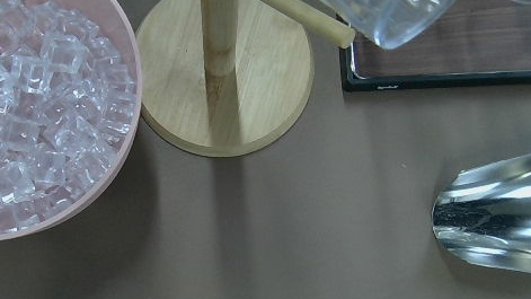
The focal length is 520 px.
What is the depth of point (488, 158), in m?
0.418
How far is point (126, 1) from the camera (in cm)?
44.5
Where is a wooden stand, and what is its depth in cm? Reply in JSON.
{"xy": [227, 60], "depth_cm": 39.6}
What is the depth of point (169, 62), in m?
0.425
